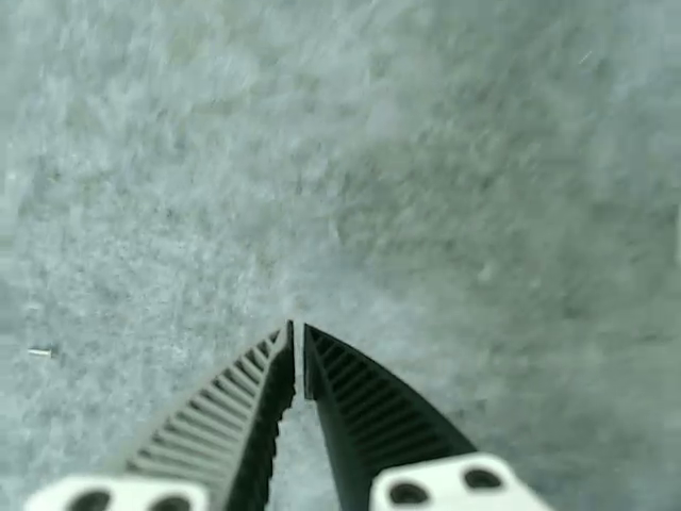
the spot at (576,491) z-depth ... 17 cm
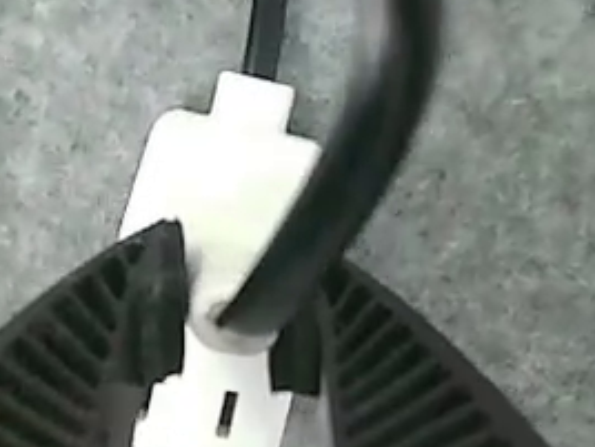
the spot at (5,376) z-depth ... 10 cm
